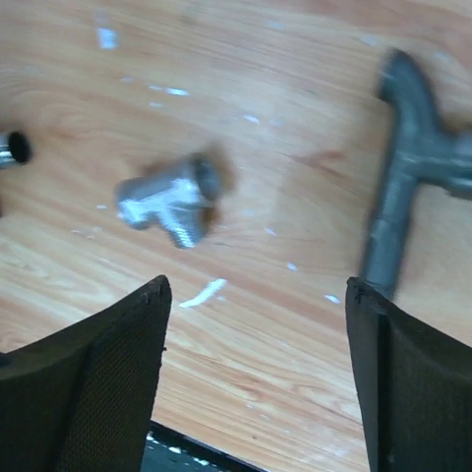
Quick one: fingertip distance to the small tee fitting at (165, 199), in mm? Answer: 71 millimeters
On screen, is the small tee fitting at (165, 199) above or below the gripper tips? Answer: above
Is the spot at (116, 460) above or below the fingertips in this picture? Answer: below
